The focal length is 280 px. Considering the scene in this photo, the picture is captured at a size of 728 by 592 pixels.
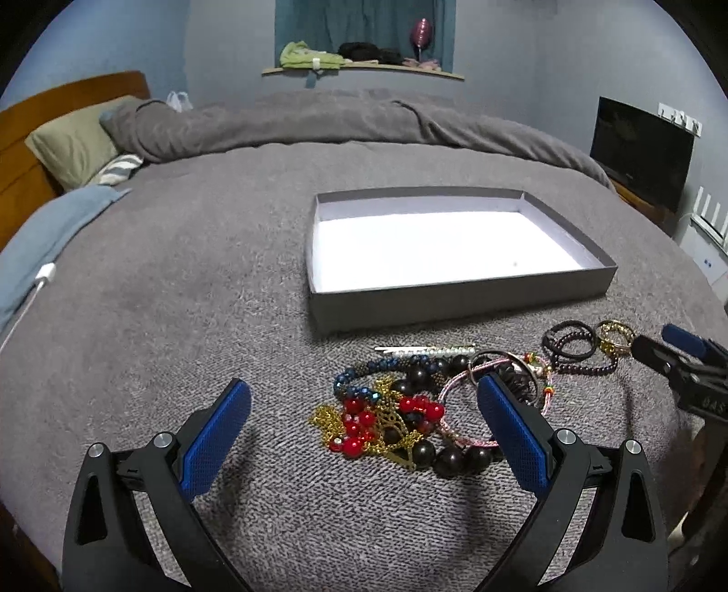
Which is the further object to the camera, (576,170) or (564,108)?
(564,108)

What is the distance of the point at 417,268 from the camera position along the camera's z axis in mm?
252

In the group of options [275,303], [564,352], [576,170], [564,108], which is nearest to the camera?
[564,352]

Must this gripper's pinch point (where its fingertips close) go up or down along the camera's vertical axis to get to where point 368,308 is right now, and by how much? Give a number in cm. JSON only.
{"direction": "up", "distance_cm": 3.0}

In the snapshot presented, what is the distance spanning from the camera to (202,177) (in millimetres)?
494

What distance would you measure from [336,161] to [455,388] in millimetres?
511

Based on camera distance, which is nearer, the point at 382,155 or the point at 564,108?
the point at 382,155

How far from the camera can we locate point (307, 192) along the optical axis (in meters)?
0.397

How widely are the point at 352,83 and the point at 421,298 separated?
7.536 feet

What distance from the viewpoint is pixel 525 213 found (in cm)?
34.0

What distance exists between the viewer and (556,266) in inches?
9.97

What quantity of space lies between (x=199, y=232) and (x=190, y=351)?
0.207 metres

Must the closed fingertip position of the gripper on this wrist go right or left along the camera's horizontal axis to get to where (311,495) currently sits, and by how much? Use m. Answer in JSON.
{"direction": "left", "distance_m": 0.024}

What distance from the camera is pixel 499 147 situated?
676 mm

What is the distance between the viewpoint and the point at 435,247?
0.280 meters

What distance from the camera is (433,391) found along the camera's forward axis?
0.509ft

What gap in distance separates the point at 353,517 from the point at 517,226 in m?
0.357

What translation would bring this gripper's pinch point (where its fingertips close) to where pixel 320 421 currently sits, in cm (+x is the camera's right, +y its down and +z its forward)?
(-2.3, 2.9, 0.8)

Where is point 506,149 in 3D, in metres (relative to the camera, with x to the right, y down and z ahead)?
(0.428, -0.455, 0.678)

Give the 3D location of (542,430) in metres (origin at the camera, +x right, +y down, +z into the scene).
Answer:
(0.055, 0.040, 0.068)

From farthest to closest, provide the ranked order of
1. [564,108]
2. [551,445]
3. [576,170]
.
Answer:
[564,108] > [576,170] > [551,445]

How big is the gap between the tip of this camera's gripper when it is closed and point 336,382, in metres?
0.035

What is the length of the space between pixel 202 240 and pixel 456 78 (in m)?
2.454

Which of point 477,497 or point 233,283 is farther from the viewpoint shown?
point 233,283

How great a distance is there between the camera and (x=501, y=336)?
184mm

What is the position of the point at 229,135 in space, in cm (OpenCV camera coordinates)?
(-40.2, -49.2, 66.1)

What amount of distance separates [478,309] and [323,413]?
5.07 inches
